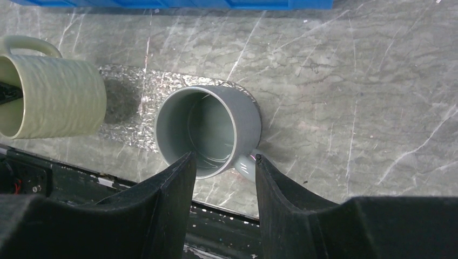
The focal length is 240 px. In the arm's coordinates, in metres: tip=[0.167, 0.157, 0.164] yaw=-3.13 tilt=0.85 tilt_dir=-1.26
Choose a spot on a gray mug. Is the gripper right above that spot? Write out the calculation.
Gray mug: pixel (209, 116)
Going straight down, the gripper lands at: (268, 134)
Gap right in the picture: about -0.076 m
Gap up in the picture: about 0.024 m
Picture right, in the arm's axes = (cos(yaw), sin(yaw)) = (cos(-3.13), sin(-3.13)) = (-1.000, -0.012)
Picture up, in the arm's axes = (-sin(yaw), cos(yaw)) = (0.012, -1.000)
Move = gap right * picture right + gap up * picture up = -0.076 * (-1.000, -0.012) + 0.024 * (0.012, -1.000) = (0.076, -0.023) m
Goal = tip + move = (0.167, 0.157) + (0.076, -0.023) = (0.243, 0.134) m
Length of the move = sqrt(0.076^2 + (-0.023)^2) = 0.079 m
Lined up (within 0.02 m)? 0.079 >= 0.02, so no
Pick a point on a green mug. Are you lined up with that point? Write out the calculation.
Green mug: pixel (59, 110)
Going straight down, the gripper lands at: (268, 134)
Gap right in the picture: about -0.212 m
Gap up in the picture: about 0.031 m
Picture right, in the arm's axes = (cos(yaw), sin(yaw)) = (cos(-3.13), sin(-3.13)) = (-1.000, -0.012)
Picture up, in the arm's axes = (-sin(yaw), cos(yaw)) = (0.012, -1.000)
Move = gap right * picture right + gap up * picture up = -0.212 * (-1.000, -0.012) + 0.031 * (0.012, -1.000) = (0.212, -0.028) m
Goal = tip + move = (0.167, 0.157) + (0.212, -0.028) = (0.379, 0.129) m
Length of the move = sqrt(0.212^2 + (-0.028)^2) = 0.214 m
Lined up (within 0.02 m)? 0.214 >= 0.02, so no
